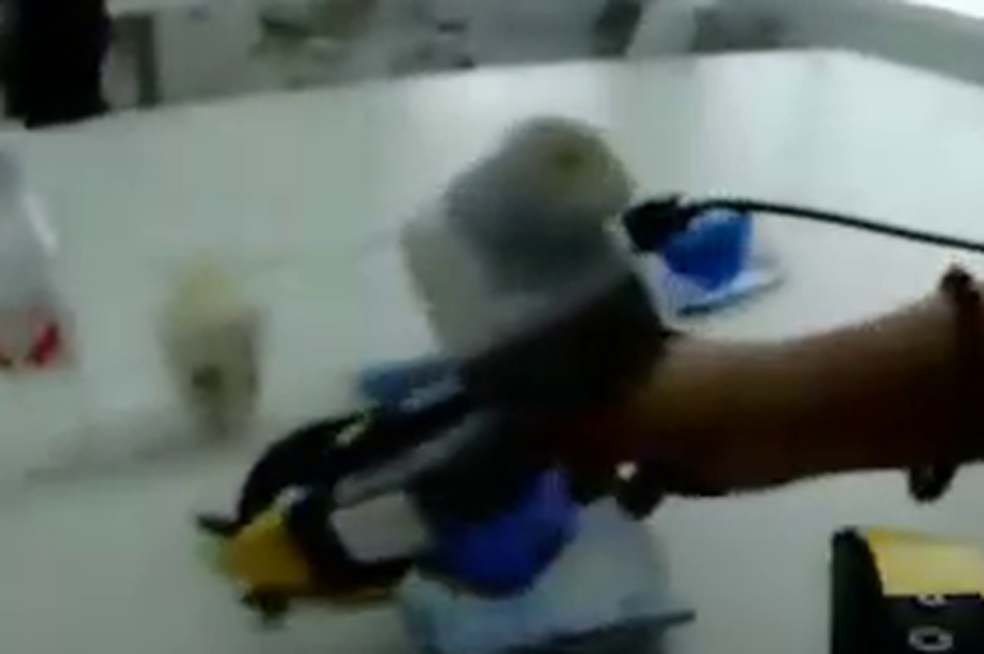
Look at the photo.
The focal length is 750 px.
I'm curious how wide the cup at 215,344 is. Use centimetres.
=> around 4.8 centimeters
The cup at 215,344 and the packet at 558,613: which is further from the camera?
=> the cup
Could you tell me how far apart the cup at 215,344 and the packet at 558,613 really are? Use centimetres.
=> around 20.5 centimeters
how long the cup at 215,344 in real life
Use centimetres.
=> around 9.5 centimeters
